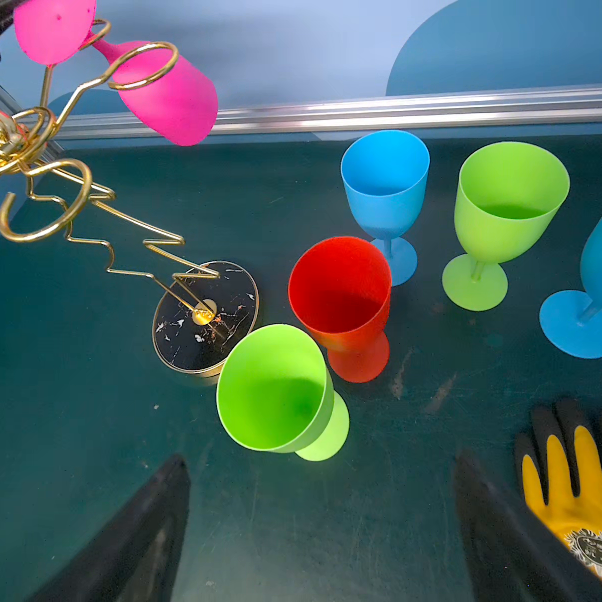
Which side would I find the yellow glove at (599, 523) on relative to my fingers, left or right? Right
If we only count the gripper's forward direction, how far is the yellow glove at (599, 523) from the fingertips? Roughly 0.091 m
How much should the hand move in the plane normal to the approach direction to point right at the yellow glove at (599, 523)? Right: 0.226 m, down: 0.194 m
